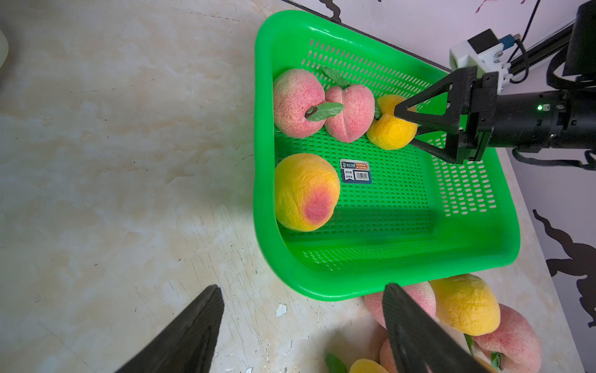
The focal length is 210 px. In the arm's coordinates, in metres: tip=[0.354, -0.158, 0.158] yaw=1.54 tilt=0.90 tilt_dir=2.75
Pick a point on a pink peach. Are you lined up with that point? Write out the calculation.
Pink peach: at (299, 92)
Where the gripper would land if lowered straight down: (243, 278)
Offset right in the picture ~ 0.028 m
Offset up in the picture ~ 0.171 m
Picture right, in the arm's axes = (cos(yaw), sin(yaw)) = (cos(1.54), sin(1.54)) = (0.031, 1.000)
Picture up, in the arm's axes = (-sin(yaw), cos(yaw)) = (-1.000, 0.031)
Move = offset right * picture right + offset up * picture up = 0.028 * (0.031, 1.000) + 0.171 * (-1.000, 0.031) = (-0.170, 0.033) m
New position = tip + move = (0.354, -0.158) + (-0.170, 0.033) = (0.184, -0.125) m
Length of the move = sqrt((-0.170)**2 + 0.033**2) = 0.173 m
Lined up (within 0.02 m)? 0.173 >= 0.02, so no
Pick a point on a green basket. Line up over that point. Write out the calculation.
Green basket: at (425, 224)
Where the gripper would land if lowered straight down: (243, 278)
Offset right in the picture ~ 0.291 m
Offset up in the picture ~ 0.069 m
Picture right, in the arm's axes = (cos(yaw), sin(yaw)) = (cos(1.54), sin(1.54)) = (0.031, 1.000)
Picture up, in the arm's axes = (-sin(yaw), cos(yaw)) = (-1.000, 0.031)
Move = offset right * picture right + offset up * picture up = 0.291 * (0.031, 1.000) + 0.069 * (-1.000, 0.031) = (-0.060, 0.293) m
New position = tip + move = (0.354, -0.158) + (-0.060, 0.293) = (0.294, 0.135) m
Length of the move = sqrt((-0.060)**2 + 0.293**2) = 0.299 m
Lined up to begin with (within 0.02 m)? 0.299 >= 0.02, so no
